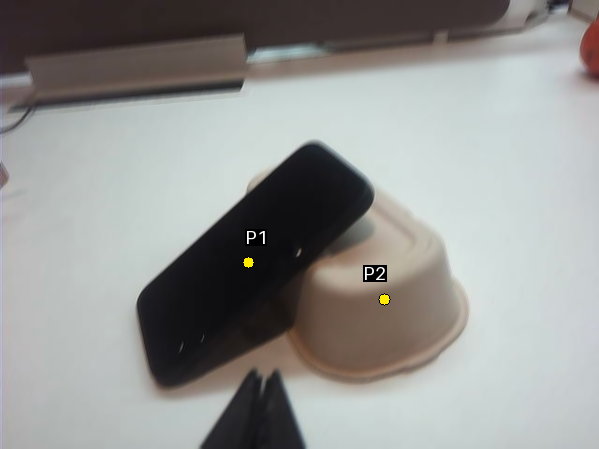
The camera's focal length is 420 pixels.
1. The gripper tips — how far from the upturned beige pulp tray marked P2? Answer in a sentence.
The gap between the jaw tips and the upturned beige pulp tray marked P2 is about 13.6 cm.
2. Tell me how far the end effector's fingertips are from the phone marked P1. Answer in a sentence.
The straight-line distance between the gripper tips and the phone marked P1 is 15.5 cm.
